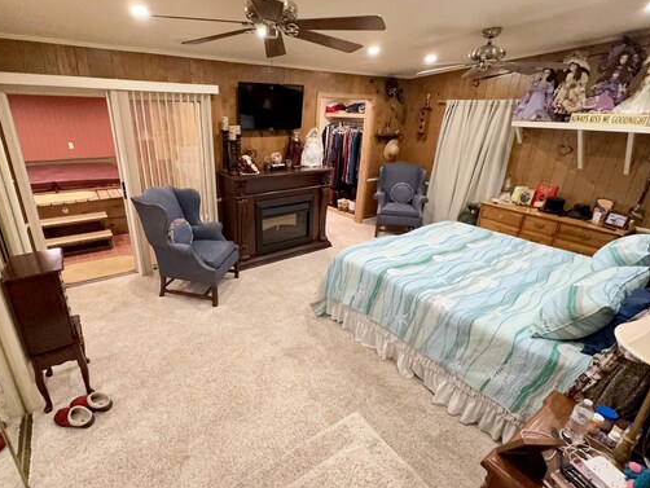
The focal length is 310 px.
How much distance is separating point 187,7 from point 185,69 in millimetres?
1463

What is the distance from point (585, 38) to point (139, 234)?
473 centimetres

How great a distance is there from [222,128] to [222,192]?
754mm

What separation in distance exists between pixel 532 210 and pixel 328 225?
2.75 m

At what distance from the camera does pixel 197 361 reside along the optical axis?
223 centimetres

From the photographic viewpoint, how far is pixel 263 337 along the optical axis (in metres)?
2.55

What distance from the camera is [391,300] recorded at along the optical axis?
2321mm

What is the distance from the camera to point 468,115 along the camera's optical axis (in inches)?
173

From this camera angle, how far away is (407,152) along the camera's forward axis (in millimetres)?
5453

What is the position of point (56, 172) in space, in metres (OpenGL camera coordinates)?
(-4.24, 1.12, -4.41)

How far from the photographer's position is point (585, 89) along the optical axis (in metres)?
3.37

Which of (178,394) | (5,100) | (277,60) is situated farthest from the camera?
(277,60)

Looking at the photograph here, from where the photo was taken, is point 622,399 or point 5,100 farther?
point 5,100

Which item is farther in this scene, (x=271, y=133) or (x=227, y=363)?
(x=271, y=133)

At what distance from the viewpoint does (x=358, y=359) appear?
2.42m

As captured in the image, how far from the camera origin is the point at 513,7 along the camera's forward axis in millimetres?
2144

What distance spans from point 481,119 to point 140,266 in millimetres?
4625

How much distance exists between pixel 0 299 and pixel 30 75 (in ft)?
6.79

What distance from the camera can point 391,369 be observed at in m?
2.36

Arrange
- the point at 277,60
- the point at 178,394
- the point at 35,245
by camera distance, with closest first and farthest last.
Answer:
the point at 178,394, the point at 35,245, the point at 277,60

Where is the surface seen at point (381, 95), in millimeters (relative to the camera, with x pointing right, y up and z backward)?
(844, 2373, -5024)

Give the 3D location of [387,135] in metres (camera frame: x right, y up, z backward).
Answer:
(0.98, 1.80, -5.24)

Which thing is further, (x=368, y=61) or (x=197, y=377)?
(x=368, y=61)
